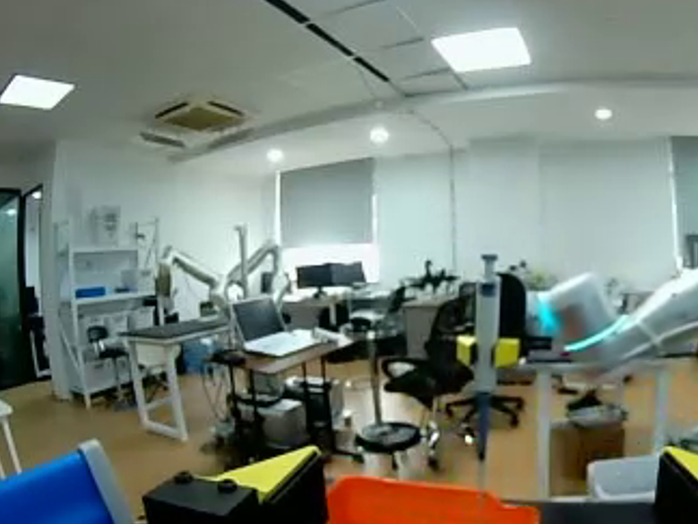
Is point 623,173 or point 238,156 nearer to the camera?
point 623,173

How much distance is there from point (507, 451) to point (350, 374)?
2.271 meters

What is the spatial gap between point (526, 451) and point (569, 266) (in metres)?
2.897

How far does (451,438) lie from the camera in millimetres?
2685

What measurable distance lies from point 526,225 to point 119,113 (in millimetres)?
4417

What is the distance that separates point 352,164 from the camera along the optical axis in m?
5.983

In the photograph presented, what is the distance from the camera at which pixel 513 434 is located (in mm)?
2628

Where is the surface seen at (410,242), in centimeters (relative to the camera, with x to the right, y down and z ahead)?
(75.4, -23.7, 561.3)

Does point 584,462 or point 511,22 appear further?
point 511,22

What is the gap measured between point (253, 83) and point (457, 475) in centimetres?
317.9

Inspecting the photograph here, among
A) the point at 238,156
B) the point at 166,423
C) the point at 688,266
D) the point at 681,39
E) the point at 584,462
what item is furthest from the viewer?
the point at 238,156

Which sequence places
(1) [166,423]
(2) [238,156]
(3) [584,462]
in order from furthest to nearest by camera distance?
1. (2) [238,156]
2. (1) [166,423]
3. (3) [584,462]

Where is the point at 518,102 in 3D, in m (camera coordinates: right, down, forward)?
(1.418, -1.438, 3.674)

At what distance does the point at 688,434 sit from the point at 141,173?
5.574m

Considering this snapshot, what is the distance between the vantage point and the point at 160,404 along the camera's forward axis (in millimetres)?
3530

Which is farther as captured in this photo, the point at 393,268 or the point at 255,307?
the point at 393,268

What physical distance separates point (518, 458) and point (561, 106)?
3.081 metres

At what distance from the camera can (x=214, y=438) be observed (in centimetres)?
299.0

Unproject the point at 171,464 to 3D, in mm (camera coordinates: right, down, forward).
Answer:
(-1206, 1209, 2553)

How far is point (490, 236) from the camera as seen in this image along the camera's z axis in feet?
16.470

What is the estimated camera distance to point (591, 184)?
14.819 feet

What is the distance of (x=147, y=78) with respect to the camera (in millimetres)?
3108

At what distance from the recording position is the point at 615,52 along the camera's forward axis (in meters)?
2.637
